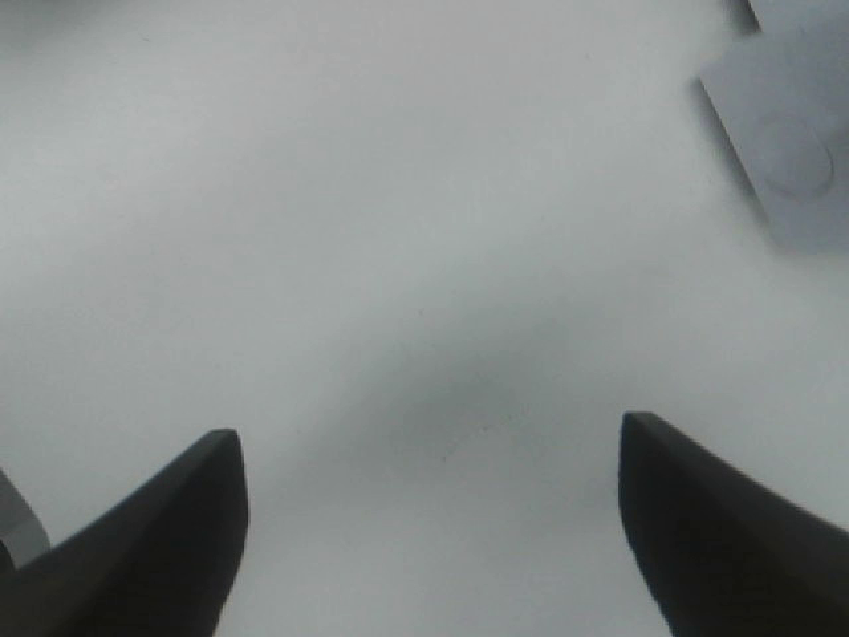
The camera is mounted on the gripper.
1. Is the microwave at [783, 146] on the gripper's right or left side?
My answer: right.
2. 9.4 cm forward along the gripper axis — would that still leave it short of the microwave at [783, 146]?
Yes.
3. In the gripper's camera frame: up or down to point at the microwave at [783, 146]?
Looks like up.
